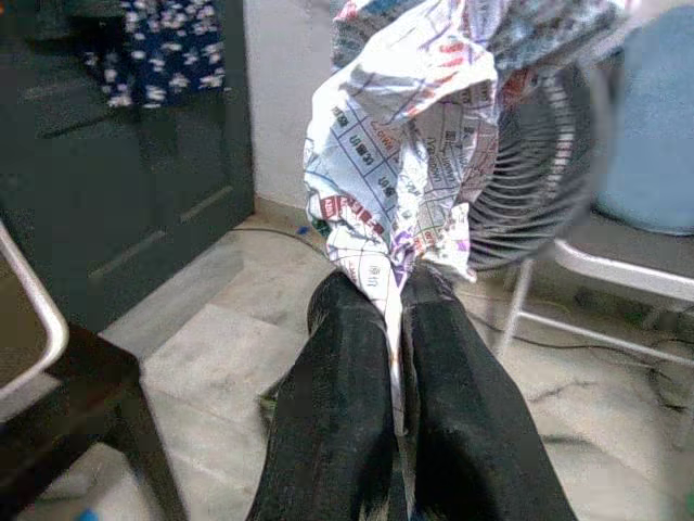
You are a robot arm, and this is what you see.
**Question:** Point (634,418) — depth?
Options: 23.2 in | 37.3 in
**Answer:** 37.3 in

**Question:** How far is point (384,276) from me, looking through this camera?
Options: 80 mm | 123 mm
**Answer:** 80 mm

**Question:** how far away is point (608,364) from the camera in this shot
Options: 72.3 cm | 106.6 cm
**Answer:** 106.6 cm

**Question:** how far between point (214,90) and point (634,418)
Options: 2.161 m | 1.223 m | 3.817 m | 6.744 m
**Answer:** 1.223 m

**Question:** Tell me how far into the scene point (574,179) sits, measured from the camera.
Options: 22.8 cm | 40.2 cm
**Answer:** 40.2 cm

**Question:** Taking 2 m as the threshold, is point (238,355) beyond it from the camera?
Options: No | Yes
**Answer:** No

